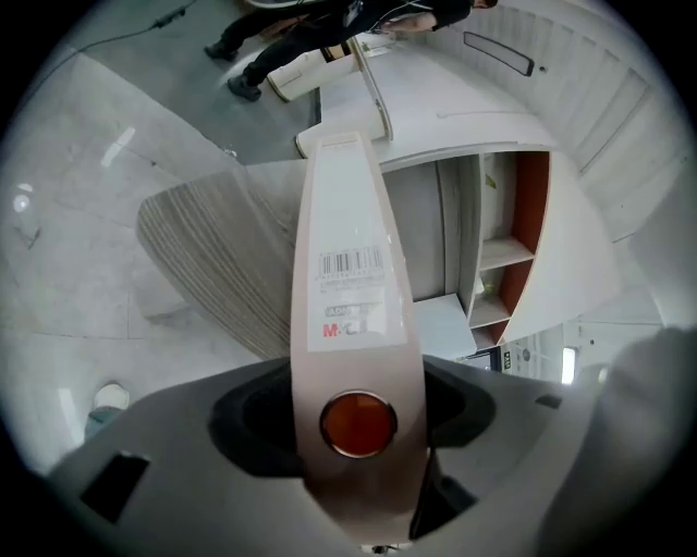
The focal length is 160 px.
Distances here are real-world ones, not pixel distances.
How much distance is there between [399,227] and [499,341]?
76.6 centimetres

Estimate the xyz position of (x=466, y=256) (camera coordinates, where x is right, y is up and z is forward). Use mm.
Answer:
(358, 65, 452)

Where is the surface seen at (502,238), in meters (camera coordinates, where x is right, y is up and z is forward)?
(0.524, 0.133, 0.446)

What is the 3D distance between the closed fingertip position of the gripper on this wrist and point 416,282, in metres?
0.572

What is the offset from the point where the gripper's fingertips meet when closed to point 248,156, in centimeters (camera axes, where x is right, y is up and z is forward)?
(-51.1, 64.4, 50.5)

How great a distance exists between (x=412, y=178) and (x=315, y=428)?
1.687 ft

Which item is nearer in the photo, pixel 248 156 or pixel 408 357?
pixel 408 357

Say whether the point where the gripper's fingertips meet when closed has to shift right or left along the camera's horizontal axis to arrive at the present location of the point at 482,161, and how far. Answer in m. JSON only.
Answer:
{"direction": "right", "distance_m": 0.259}

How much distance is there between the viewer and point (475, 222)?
34.7cm

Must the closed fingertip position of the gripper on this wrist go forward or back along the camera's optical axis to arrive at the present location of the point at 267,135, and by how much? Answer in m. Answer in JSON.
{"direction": "forward", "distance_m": 0.617}

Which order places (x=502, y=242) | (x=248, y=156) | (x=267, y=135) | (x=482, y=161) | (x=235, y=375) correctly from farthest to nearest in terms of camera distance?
(x=267, y=135) → (x=248, y=156) → (x=502, y=242) → (x=482, y=161) → (x=235, y=375)

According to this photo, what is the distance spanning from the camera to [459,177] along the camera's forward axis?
1.167 feet

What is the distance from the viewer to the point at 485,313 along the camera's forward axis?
57.9 cm

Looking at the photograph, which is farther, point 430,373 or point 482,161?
point 482,161

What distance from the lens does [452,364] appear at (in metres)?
0.079

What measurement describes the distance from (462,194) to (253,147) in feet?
3.176

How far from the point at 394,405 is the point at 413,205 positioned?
1.610 feet

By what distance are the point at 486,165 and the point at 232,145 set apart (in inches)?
38.90

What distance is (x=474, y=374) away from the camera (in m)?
0.062

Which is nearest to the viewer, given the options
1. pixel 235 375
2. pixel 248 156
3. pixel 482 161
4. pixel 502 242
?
pixel 235 375

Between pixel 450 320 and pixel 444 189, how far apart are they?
1.458 feet

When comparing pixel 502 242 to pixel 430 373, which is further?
pixel 502 242

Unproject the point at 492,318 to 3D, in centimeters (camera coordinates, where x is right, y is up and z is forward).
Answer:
(58.5, -17.3, 55.0)

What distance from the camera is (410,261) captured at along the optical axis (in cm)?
57.0

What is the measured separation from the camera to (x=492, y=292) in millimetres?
609

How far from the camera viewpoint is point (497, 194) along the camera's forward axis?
375mm

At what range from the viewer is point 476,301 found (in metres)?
0.638
